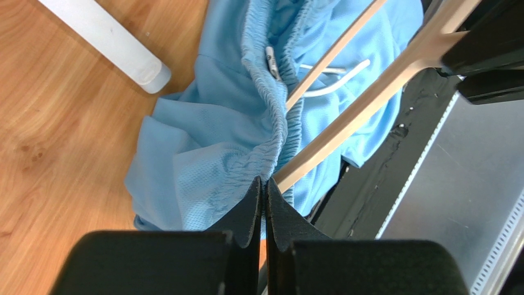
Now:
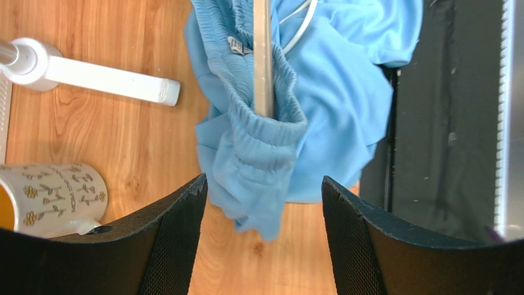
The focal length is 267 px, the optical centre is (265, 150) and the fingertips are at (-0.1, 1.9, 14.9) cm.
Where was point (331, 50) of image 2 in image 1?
[326, 126]
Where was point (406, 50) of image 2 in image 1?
[363, 157]
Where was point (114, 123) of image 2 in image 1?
[44, 59]
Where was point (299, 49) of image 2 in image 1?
[306, 110]
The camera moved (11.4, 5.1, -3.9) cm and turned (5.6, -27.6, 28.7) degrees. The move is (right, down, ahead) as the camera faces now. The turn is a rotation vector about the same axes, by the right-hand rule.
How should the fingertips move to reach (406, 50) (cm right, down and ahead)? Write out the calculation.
Match in image 1: (363, 157)
Lens distortion: small
Corrected for the turn = (363, 157) rotated by (-5.6, 27.6, -28.7) degrees = (545, 84)
Parallax in x = 545 − 406 = 139 px
Pixels from centre = 545 − 265 = 280 px
Depth = (focal length × move right − pixels from centre × move ahead) / parallax = (267 × 11.4 − 280 × (-3.9)) / 139 = (3043.8 − (-1092)) / 139 = 4135.8 / 139 = 29.8 cm
Right of the camera ≈ 16.0 cm
Down from the camera ≈ -11.2 cm
Offset = (right, down, depth) − fingertips = (16.0, -11.2, 29.8) − (-0.1, 1.9, 14.9) = (16.1, -13.1, 14.9) cm
Between the fingers? no
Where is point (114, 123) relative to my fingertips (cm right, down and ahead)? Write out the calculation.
Match in image 1: (44, 59)
Lens distortion: small
Corrected for the turn = (44, 59) rotated by (-5.6, 27.6, -28.7) degrees = (200, 166)
Parallax in x = 200 − 114 = 86 px
Pixels from centre = 200 − 265 = -65 px
Depth = (focal length × move right − pixels from centre × move ahead) / parallax = (267 × 11.4 − (-65) × (-3.9)) / 86 = (3043.8 − 253.5) / 86 = 2790.3 / 86 = 32.4 cm
Right of the camera ≈ -18.5 cm
Down from the camera ≈ -3.3 cm
Offset = (right, down, depth) − fingertips = (-18.5, -3.3, 32.4) − (-0.1, 1.9, 14.9) = (-18.4, -5.2, 17.5) cm
Between the fingers? no
